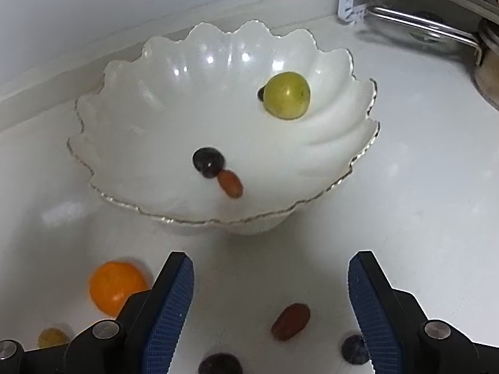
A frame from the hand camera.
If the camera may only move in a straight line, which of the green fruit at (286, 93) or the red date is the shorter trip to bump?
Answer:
the red date
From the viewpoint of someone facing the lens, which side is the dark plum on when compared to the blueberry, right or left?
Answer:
right
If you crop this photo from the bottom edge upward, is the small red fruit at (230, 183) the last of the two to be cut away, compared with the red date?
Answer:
yes
